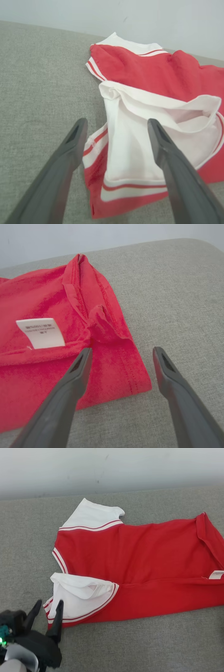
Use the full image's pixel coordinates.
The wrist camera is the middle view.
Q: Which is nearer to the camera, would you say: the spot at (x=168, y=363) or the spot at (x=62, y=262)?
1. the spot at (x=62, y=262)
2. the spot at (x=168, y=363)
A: 2
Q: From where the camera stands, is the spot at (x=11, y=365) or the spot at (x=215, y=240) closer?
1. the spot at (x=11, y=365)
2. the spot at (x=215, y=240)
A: 1
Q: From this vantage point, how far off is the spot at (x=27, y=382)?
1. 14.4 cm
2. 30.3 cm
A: 1
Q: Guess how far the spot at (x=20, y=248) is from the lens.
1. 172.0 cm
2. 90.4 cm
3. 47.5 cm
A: 3
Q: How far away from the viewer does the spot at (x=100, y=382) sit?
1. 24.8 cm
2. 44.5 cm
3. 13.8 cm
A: 3
